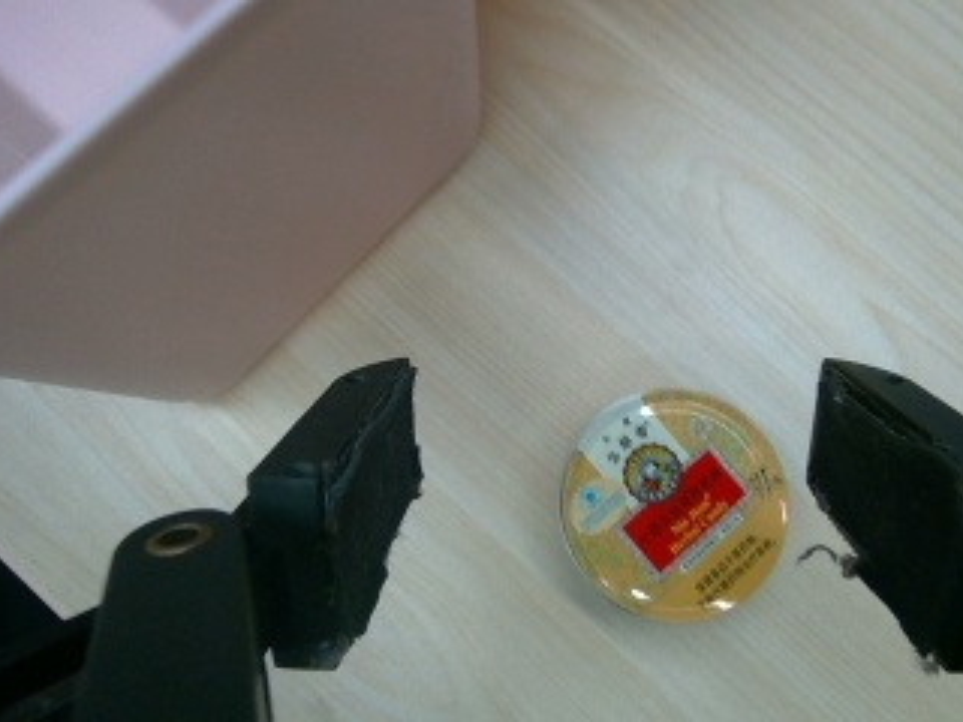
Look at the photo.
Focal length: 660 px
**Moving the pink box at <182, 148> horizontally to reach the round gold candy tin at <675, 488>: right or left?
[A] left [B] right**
B

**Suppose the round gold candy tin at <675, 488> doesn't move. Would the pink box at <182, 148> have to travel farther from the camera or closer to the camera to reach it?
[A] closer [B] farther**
B

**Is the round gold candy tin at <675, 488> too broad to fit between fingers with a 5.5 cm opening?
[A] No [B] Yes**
B

